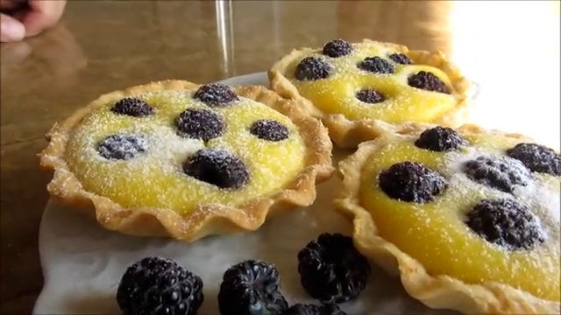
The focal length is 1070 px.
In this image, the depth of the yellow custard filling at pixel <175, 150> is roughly 37.0 centimetres.
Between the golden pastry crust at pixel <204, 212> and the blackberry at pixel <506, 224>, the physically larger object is the golden pastry crust.
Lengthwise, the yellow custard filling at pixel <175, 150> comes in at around 8.3 centimetres.
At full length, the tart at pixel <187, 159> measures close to 9.9 centimetres.
